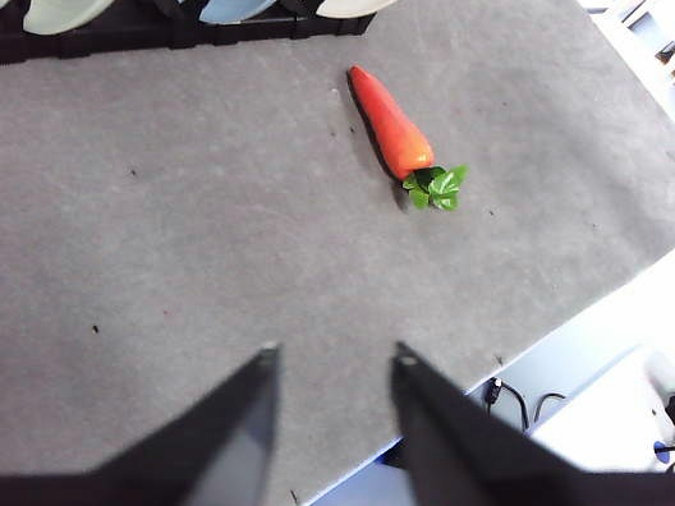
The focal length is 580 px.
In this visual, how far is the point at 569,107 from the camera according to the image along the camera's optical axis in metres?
0.772

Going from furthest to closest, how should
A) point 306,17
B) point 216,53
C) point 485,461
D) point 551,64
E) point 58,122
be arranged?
1. point 551,64
2. point 306,17
3. point 216,53
4. point 58,122
5. point 485,461

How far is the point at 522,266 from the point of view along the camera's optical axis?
575mm

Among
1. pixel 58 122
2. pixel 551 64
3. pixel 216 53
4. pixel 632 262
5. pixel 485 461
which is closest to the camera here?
pixel 485 461

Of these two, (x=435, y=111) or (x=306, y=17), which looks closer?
(x=306, y=17)

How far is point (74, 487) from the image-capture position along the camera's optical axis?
0.072m

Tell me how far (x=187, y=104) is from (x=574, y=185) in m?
0.459

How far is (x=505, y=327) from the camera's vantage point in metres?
0.523

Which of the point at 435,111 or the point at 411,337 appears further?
the point at 435,111

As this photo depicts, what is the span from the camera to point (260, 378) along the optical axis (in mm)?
124

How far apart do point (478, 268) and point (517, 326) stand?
0.204 feet

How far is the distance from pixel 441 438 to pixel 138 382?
0.285m

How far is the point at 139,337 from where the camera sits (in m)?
0.366

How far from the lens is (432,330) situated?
0.481 metres

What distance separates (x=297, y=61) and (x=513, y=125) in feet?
0.917

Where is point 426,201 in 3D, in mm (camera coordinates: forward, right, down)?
(530, 81, -48)

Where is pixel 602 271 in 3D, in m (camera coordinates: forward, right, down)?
(0.633, 0.288, 0.020)

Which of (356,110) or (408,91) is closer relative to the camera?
(356,110)

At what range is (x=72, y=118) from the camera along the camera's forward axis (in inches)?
16.45

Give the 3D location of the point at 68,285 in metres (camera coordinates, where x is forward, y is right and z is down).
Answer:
(0.361, -0.166, 0.020)

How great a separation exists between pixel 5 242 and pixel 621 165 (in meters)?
0.715

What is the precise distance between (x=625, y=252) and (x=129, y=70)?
559mm

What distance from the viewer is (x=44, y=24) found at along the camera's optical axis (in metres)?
0.397
